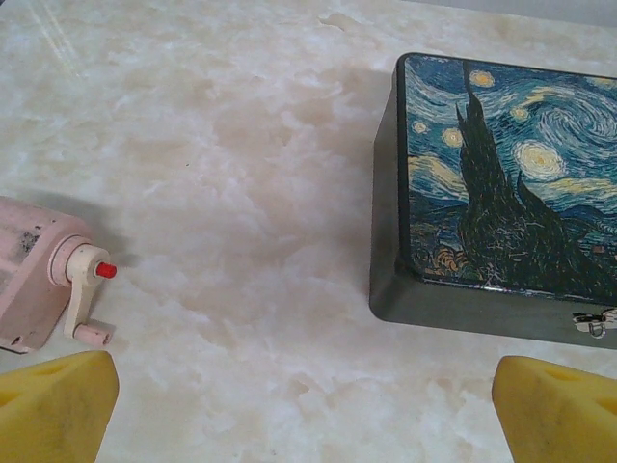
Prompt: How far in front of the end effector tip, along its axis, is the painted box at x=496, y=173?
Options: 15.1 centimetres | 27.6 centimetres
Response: 15.1 centimetres

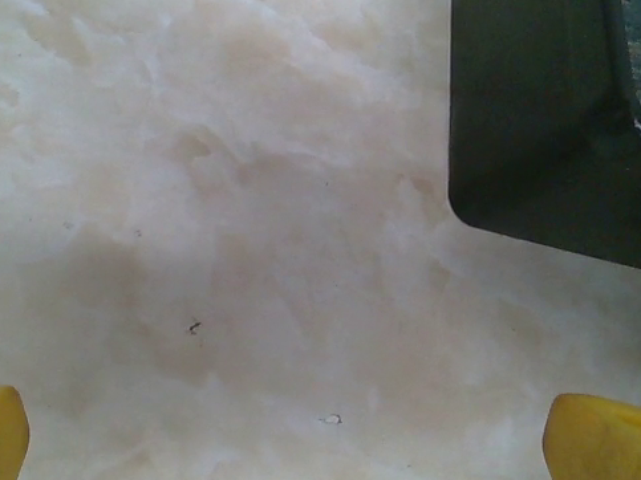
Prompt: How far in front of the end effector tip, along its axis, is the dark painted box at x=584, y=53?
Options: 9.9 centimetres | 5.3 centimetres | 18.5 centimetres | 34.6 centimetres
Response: 9.9 centimetres

